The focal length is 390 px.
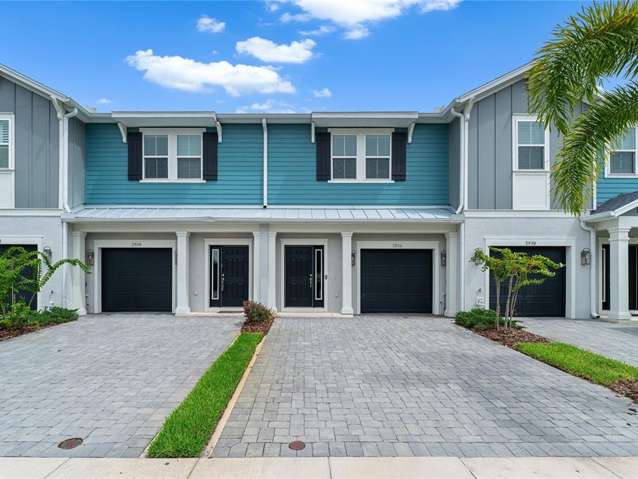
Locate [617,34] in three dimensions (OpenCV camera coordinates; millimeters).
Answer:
(3968, -2727, 5383)

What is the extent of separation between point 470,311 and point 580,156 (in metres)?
5.80

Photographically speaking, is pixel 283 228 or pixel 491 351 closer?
pixel 491 351

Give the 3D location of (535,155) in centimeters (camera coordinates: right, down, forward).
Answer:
(644, -250, 1196)

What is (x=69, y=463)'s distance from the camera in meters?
3.50

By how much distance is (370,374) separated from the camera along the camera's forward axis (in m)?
6.25

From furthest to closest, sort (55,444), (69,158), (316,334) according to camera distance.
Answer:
(69,158) → (316,334) → (55,444)

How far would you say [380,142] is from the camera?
1272 centimetres

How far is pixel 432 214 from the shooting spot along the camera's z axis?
1209 centimetres

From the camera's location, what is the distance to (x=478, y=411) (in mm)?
4853

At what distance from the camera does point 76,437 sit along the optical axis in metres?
4.00

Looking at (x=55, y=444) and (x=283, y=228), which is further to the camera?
(x=283, y=228)

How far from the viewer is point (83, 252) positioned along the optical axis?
39.1ft

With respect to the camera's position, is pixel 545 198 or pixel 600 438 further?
pixel 545 198

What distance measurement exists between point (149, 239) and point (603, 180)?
1421 cm

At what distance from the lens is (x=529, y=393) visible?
553 centimetres

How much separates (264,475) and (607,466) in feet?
10.2

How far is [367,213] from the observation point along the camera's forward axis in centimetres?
1212

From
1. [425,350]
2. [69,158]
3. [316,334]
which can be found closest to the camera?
[425,350]

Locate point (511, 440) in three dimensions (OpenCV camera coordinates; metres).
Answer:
(1.99, 2.08, 4.14)

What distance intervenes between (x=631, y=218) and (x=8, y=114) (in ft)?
59.0

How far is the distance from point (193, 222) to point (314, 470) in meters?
9.26

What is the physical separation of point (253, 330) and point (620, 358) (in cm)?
752
